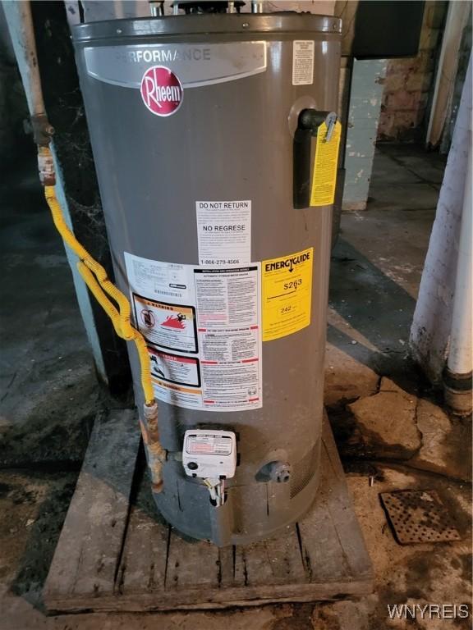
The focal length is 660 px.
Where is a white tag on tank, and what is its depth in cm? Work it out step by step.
Pixel: (303, 62)
Edges: (302, 84), (303, 39)
Span in the image = √((303 - 302)² + (84 - 39)²) = 45 px
True span ≈ 8.4 cm
Distance from the camera = focal length · true span / span in the image = 660 · 8.4 / 45 = 123.2 cm
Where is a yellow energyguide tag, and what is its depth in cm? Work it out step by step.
Pixel: (287, 294)
Edges: (277, 338), (296, 252)
Span in the image = √((296 - 277)² + (338 - 252)²) = 88 px
True span ≈ 18.8 cm
Distance from the camera = focal length · true span / span in the image = 660 · 18.8 / 88 = 141.0 cm
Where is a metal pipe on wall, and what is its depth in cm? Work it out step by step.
Pixel: (463, 312)
Edges: (458, 413), (470, 130)
Span in the image = √((470 - 458)² + (413 - 130)²) = 283 px
True span ≈ 90.7 cm
Distance from the camera = focal length · true span / span in the image = 660 · 90.7 / 283 = 211.5 cm
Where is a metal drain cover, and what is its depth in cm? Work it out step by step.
Pixel: (419, 517)
Edges: (380, 496), (459, 536)
Span in the image = √((459 - 380)² + (536 - 496)²) = 89 px
True span ≈ 24.6 cm
Distance from the camera = focal length · true span / span in the image = 660 · 24.6 / 89 = 182.4 cm
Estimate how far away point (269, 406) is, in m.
1.503
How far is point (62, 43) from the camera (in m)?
1.645
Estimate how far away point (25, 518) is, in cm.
187.5
